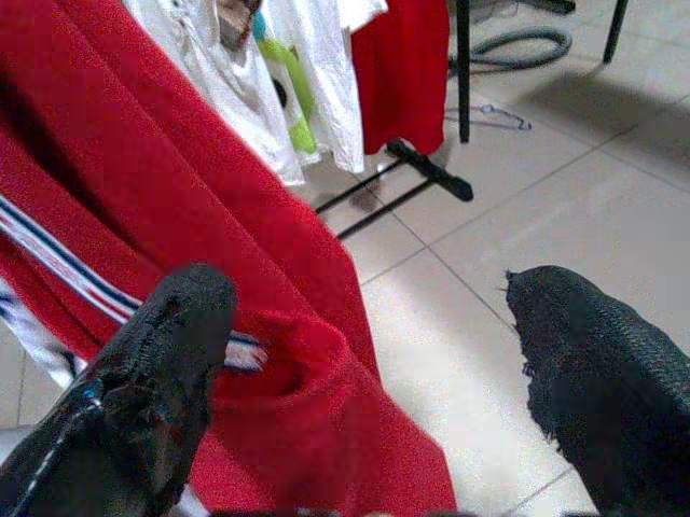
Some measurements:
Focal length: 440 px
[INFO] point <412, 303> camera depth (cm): 97.2
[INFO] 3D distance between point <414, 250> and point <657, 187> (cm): 56.6
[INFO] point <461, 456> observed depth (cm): 76.8
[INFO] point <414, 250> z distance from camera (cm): 106.0
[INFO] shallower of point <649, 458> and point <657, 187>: point <649, 458>
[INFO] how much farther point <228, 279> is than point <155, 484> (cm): 3.0
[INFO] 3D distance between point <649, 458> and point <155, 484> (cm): 7.3
